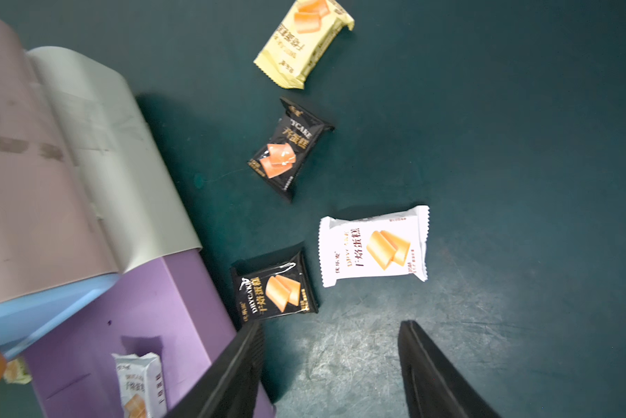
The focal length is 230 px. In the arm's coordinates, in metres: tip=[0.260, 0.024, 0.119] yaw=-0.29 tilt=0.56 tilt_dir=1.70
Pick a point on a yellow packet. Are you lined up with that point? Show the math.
Yellow packet: pixel (302, 43)
Spot straight below the gripper: (357, 279)
Gap right in the picture ≈ -0.045 m
Gap up in the picture ≈ 0.187 m
Picture right, in the arm's axes = (cos(yaw), sin(yaw)) = (cos(-0.29), sin(-0.29)) = (0.958, -0.286)
Picture up, in the arm's axes = (-sin(yaw), cos(yaw)) = (0.286, 0.958)
Move = gap right × picture right + gap up × picture up = -0.045 × (0.958, -0.286) + 0.187 × (0.286, 0.958) = (0.010, 0.192) m
New position = tip + move = (0.260, 0.024) + (0.010, 0.192) = (0.270, 0.216) m
Length of the move = √(0.010² + 0.192²) = 0.192 m
Lined up (within 0.02 m)? 0.192 ≥ 0.02, so no
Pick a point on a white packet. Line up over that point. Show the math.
White packet: pixel (373, 246)
Spot straight below the gripper: (357, 279)
Gap right in the picture ≈ 0.013 m
Gap up in the picture ≈ 0.026 m
Picture right, in the arm's axes = (cos(yaw), sin(yaw)) = (cos(-0.29), sin(-0.29)) = (0.958, -0.286)
Picture up, in the arm's axes = (-sin(yaw), cos(yaw)) = (0.286, 0.958)
Move = gap right × picture right + gap up × picture up = 0.013 × (0.958, -0.286) + 0.026 × (0.286, 0.958) = (0.020, 0.021) m
New position = tip + move = (0.260, 0.024) + (0.020, 0.021) = (0.280, 0.045) m
Length of the move = √(0.020² + 0.021²) = 0.029 m
Already lined up (within 0.02 m)? 0.029 ≥ 0.02, so no
